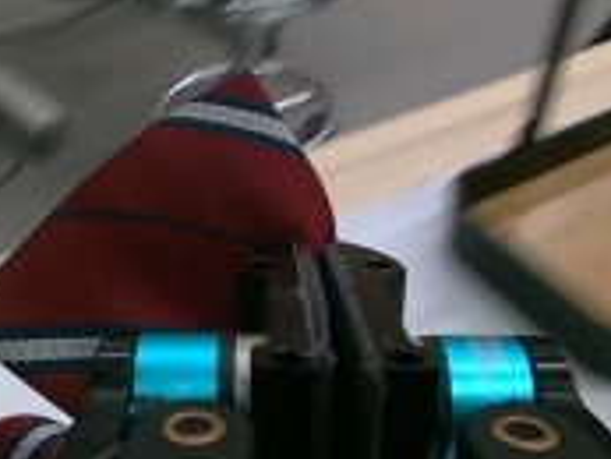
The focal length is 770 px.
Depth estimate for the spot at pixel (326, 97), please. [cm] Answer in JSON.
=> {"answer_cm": 159.4}
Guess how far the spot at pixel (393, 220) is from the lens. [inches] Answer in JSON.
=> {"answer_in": 13.1}
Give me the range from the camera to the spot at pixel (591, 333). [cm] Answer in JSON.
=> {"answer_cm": 25.9}
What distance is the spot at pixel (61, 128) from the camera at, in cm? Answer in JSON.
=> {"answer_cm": 147.5}
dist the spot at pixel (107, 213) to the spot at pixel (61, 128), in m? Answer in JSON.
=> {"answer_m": 1.433}
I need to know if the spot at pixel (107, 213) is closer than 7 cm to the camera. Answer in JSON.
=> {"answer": false}
